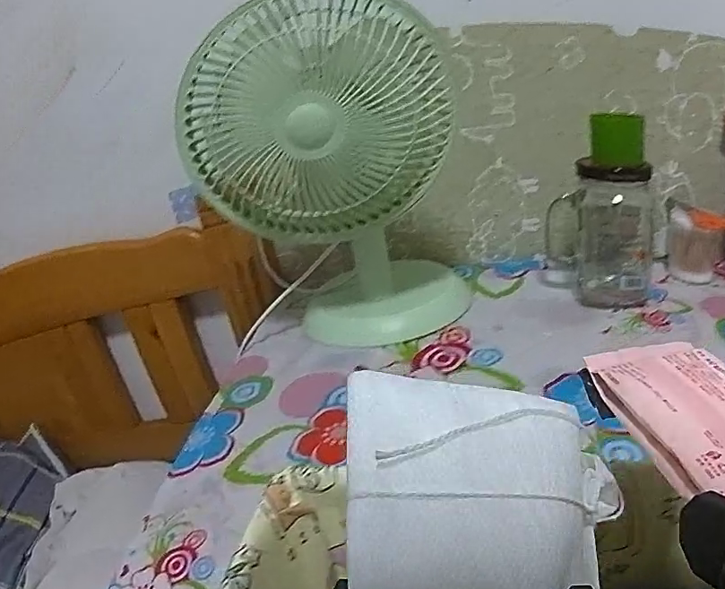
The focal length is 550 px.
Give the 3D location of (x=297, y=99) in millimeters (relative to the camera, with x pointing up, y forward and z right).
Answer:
(143, 381, -50)

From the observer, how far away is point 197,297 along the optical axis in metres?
0.719

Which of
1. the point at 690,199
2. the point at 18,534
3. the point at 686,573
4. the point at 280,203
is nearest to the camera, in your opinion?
the point at 686,573

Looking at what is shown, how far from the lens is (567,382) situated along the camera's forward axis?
1.299 feet

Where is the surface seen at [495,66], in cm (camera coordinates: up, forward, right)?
(25.8, 56.1, 13.0)

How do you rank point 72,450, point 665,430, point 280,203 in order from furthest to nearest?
1. point 72,450
2. point 280,203
3. point 665,430

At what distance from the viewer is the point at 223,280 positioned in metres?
0.668

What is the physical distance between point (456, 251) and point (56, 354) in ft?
2.006

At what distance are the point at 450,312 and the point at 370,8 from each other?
0.292m

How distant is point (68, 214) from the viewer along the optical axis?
701 mm

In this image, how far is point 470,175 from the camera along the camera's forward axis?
61.6cm

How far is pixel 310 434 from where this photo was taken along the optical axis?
401mm

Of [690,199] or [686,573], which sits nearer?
[686,573]

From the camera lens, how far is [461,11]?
542 mm

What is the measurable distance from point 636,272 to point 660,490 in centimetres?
34.8

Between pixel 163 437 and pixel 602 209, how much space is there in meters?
0.680

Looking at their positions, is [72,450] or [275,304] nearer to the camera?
[275,304]

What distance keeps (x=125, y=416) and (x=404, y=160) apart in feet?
2.076

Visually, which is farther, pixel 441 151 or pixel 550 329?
pixel 550 329

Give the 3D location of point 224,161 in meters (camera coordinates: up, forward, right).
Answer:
(0.108, 0.418, -0.109)

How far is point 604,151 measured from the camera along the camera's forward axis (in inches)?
17.93

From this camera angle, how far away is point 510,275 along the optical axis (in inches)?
23.67

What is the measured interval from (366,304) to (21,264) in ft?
1.802
